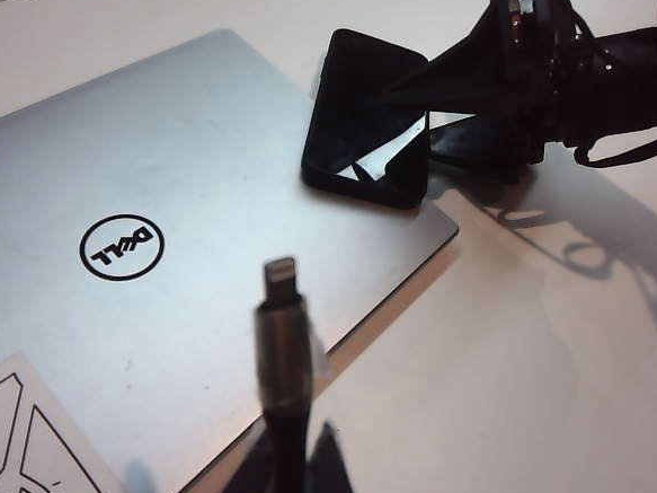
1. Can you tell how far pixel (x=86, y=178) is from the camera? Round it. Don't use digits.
Twenty-nine centimetres.
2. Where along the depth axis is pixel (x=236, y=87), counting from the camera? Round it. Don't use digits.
Thirty-five centimetres.
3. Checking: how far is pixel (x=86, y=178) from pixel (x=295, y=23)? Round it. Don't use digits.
Twenty-three centimetres.
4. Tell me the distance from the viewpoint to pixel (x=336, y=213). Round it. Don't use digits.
Thirty-one centimetres.
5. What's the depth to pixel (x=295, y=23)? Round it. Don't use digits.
Forty-three centimetres.
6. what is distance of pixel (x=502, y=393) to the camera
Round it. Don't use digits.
Twenty-eight centimetres.
